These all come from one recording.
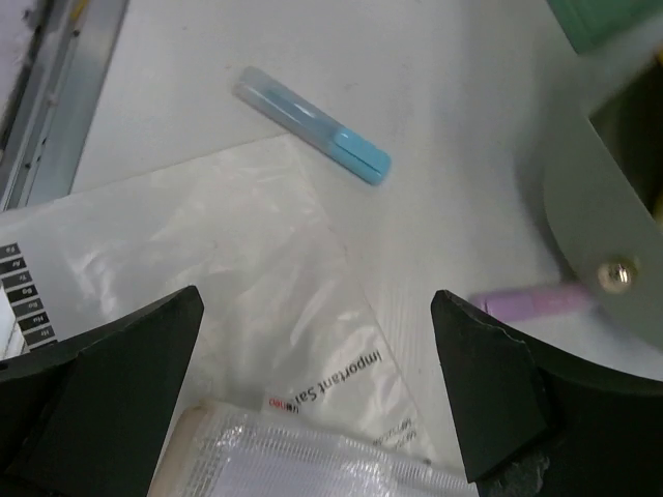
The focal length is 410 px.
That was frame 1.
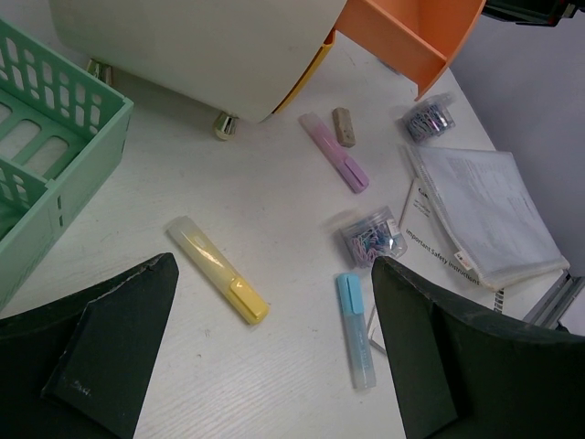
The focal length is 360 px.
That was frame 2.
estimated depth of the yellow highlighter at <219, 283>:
319 millimetres
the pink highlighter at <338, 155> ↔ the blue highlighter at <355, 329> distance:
207 millimetres
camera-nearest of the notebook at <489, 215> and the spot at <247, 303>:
the spot at <247, 303>
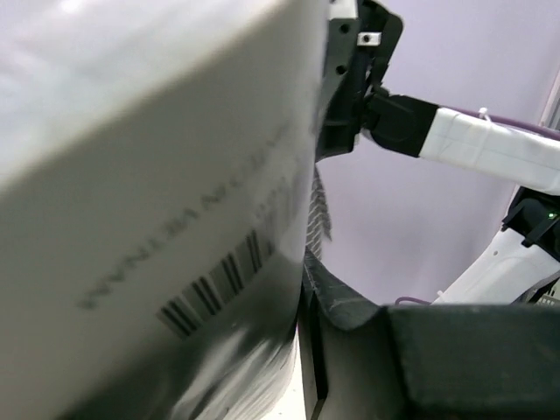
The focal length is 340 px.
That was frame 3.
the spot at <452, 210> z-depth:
714 millimetres
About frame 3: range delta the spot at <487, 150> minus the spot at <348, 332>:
299 millimetres
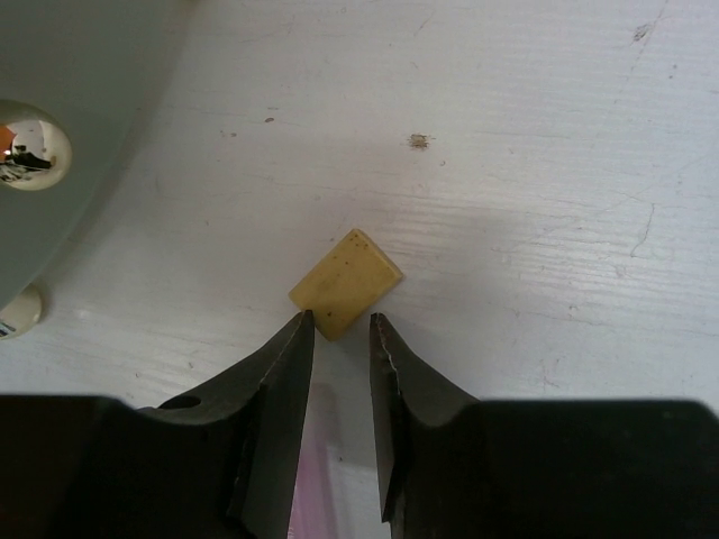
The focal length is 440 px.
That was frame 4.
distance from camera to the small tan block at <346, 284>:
151 millimetres
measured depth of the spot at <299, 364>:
121 millimetres
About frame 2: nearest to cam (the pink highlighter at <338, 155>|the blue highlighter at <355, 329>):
the blue highlighter
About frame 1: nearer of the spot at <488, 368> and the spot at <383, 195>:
the spot at <488, 368>
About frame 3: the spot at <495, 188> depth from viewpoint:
692 millimetres
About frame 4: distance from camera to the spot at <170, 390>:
170 millimetres
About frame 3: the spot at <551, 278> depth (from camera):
403 millimetres
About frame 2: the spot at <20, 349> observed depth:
64 millimetres
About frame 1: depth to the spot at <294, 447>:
211 millimetres
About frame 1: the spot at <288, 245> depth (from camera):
262 millimetres
